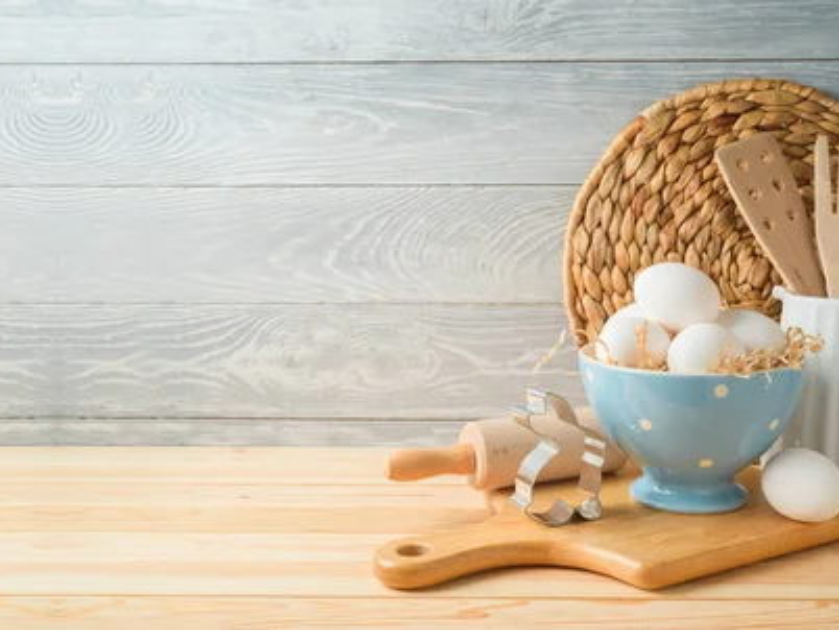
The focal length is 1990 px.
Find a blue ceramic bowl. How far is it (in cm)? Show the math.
Position in the image: (689, 428)
Opposite edges: (597, 418), (775, 439)
Size in the image = √((775 - 597)² + (439 - 418)²) = 179 px
Physical size ≈ 11.7 cm
Distance = focal length · physical size / size in the image = 1990 · 11.7 / 179 = 130.1 cm
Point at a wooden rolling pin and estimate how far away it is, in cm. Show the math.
Position in the image: (501, 453)
Opposite edges: (385, 466), (622, 451)
Size in the image = √((622 - 385)² + (466 - 451)²) = 237 px
Physical size ≈ 16.7 cm
Distance = focal length · physical size / size in the image = 1990 · 16.7 / 237 = 140.2 cm
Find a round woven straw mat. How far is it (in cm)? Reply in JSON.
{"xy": [706, 217], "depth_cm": 152.1}
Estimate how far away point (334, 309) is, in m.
1.568
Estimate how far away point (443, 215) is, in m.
1.552
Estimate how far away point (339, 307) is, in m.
1.567
